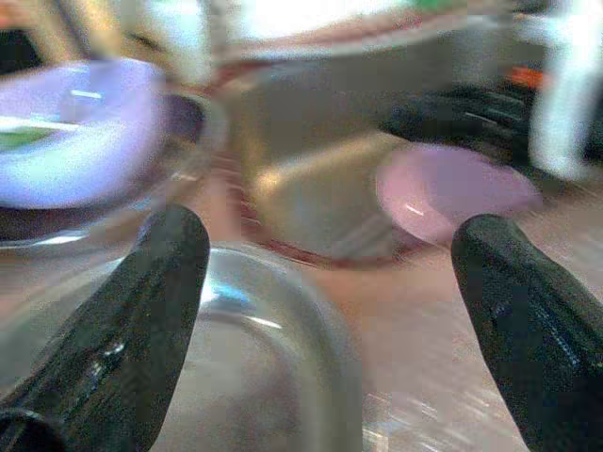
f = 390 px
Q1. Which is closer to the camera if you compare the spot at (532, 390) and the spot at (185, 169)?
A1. The spot at (532, 390)

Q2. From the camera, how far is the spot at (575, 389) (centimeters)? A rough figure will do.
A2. 6 centimeters

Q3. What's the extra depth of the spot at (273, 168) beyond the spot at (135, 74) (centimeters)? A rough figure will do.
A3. 17 centimeters

